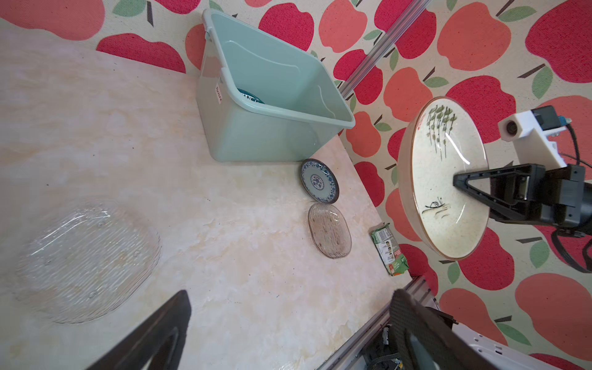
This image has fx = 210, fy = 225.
- What is the lateral distance, with direction, from the gripper tips to the plastic bin at [280, 130]? Give it in cm. Roughly is fine.
= left: 2
- How far apart sideways are the gripper tips and the cream floral plate at [442, 149], and in what direction? Give it in cm. Roughly is fine.
= right: 21
- What is the forward (approach-axis) distance from the jaw tips to the cream floral plate at [442, 149]? Give it in cm. Roughly is fine. Number only.
= 20
- what is distance of the plastic bin at [280, 130] to the camera
Give it in cm. Roughly is fine. Number only.
= 45
